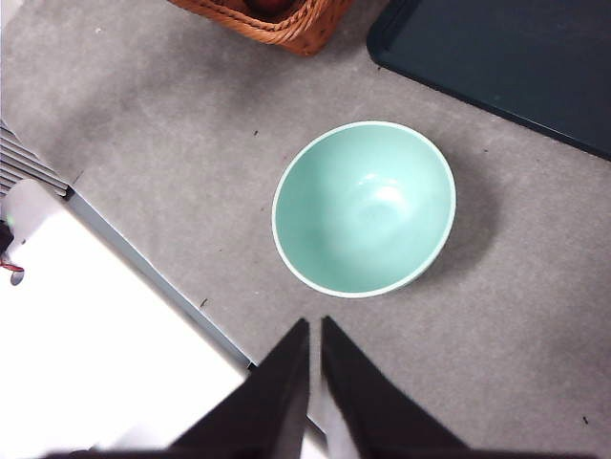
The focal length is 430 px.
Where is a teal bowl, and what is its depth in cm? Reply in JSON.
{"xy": [364, 209], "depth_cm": 32.9}
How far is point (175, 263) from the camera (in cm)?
37.9
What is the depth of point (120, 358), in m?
0.366
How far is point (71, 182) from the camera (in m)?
0.461
